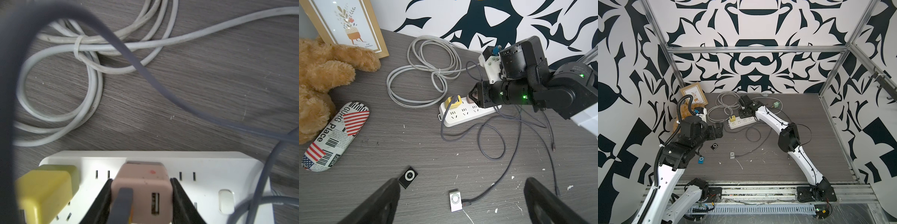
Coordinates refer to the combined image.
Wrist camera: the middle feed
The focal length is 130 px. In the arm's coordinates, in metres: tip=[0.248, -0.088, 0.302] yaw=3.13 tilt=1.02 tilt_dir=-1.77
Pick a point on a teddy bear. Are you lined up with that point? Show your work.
Teddy bear: at (309, 70)
Going straight down, the gripper lands at: (426, 191)
Gap right in the image ≈ -0.281 m
Gap up in the image ≈ 0.209 m
Image right, in the arm's axes = (cos(yaw), sin(yaw)) = (cos(3.13), sin(3.13)) = (-1.000, 0.012)
Image up, in the arm's axes = (-sin(yaw), cos(yaw)) = (-0.012, -1.000)
Move = gap right · image right + gap up · image up = -0.281 · (-1.000, 0.012) + 0.209 · (-0.012, -1.000) = (0.278, -0.212) m
New position = tip + move = (0.248, -0.088) + (0.278, -0.212) = (0.526, -0.300) m
Length of the move = √(0.278² + (-0.212)²) = 0.350 m
Lined up (within 0.02 m)? 0.350 ≥ 0.02, so no
